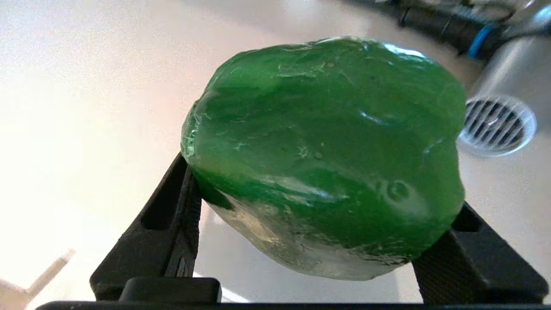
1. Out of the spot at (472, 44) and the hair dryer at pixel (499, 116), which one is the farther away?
the spot at (472, 44)
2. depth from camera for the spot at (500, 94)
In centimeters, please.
approximately 19.1 cm
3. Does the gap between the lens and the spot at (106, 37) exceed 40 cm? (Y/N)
N
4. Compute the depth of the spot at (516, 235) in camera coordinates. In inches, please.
approximately 7.4 in
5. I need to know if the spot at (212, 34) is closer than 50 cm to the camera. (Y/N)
Y
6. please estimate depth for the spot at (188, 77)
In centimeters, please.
approximately 24.3 cm
